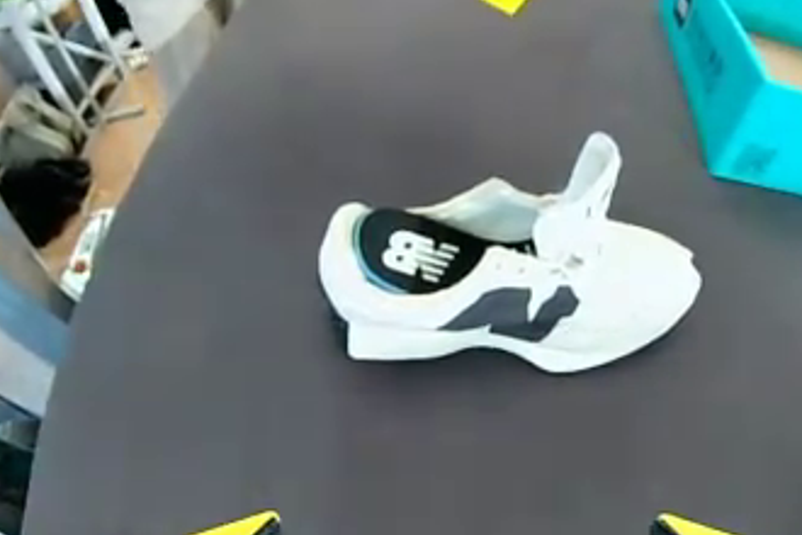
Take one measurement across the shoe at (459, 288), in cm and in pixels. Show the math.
Real span ≈ 24.4 cm
Endpoints: (345, 321), (654, 234)
Span in the image = sqrt((654 - 345)^2 + (321 - 234)^2) = 321 px
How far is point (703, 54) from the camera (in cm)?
47.8
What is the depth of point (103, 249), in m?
0.437
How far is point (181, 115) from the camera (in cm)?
51.8
